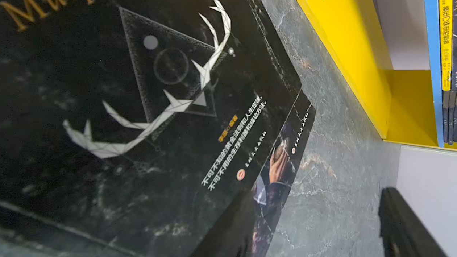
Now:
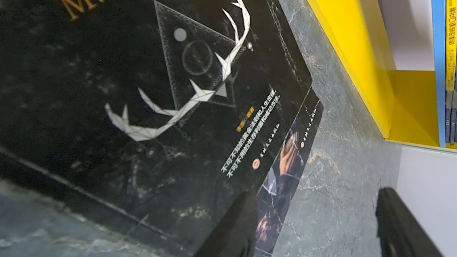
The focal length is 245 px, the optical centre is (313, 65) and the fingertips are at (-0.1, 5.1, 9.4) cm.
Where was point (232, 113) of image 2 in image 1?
[212, 123]
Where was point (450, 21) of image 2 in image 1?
[444, 20]
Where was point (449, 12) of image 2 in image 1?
[442, 11]
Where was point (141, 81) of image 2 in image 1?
[106, 94]
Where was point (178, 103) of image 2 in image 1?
[149, 115]
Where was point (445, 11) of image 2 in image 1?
[438, 9]
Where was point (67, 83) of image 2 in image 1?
[15, 100]
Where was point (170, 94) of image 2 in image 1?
[141, 106]
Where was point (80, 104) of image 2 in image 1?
[32, 122]
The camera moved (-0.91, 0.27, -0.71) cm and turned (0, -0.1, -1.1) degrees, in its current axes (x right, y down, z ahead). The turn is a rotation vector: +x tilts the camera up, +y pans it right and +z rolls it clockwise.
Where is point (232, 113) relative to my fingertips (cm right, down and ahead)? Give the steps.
Same point in image 1: (212, 123)
Lens distortion: small
Without the rotation = (212, 123) rotated by (0, 0.1, 1.1) degrees = (211, 121)
Disparity in x = 211 - 232 = -21 px
Pixels from centre = 211 - 313 = -102 px
Depth = (focal length · move right - pixels from centre · move ahead) / disparity = (245 · (-0.91) - (-102) · (-0.71)) / (-21) = (-222.95 - 72.42) / (-21) = -295.37 / (-21) = 14.1 cm
Right of the camera ≈ -4.7 cm
Down from the camera ≈ 2.6 cm
Offset = (right, down, depth) - fingertips = (-4.7, 2.6, 14.1) - (-0.1, 5.1, 9.4) = (-4.6, -2.5, 4.7) cm
Would closing now pinch that exact spot? no
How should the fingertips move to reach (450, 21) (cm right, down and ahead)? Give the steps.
Same point in image 1: (444, 20)
Lens distortion: small
Without the rotation = (444, 20) rotated by (0, 0.1, 1.1) degrees = (445, 22)
Disparity in x = 445 - 450 = -5 px, too small to triangulate
Depth ≈ 26.1 cm
Right of the camera ≈ 14.6 cm
Down from the camera ≈ -4.3 cm
Offset = (right, down, depth) - fingertips = (14.6, -4.3, 26.1) - (-0.1, 5.1, 9.4) = (14.7, -9.4, 16.7) cm
Would closing now pinch that exact spot? no
